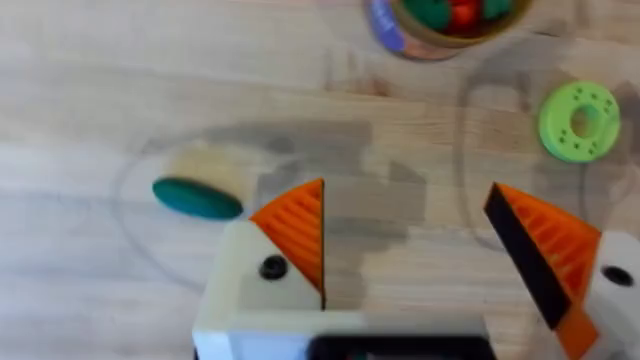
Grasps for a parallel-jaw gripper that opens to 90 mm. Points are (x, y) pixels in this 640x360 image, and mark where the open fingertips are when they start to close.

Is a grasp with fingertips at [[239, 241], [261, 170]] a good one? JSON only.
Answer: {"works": false, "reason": "slips"}

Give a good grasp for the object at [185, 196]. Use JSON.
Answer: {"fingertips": [[193, 223], [207, 175]]}

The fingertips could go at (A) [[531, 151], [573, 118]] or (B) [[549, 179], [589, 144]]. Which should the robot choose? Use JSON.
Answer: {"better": "A", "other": "finger_hits_object"}

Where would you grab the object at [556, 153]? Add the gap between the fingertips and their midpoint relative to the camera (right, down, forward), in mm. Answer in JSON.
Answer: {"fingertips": [[572, 120], [575, 170]], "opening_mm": 58, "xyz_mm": [298, -44, 422]}

